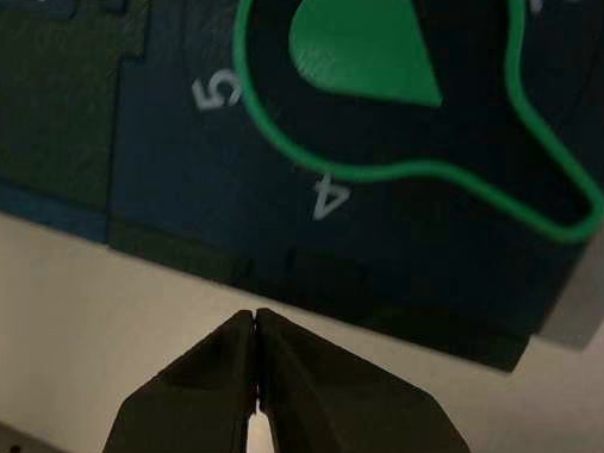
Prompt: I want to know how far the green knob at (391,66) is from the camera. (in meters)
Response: 0.097 meters.

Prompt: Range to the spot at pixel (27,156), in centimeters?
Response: 11.6 centimeters.

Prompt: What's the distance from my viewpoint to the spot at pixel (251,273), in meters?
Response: 0.119 meters.

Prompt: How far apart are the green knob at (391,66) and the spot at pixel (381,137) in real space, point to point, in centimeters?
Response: 1.3 centimeters.

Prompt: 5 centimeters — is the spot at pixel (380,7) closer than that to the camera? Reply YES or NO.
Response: NO.

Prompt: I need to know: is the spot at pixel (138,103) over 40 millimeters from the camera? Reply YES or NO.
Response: YES.

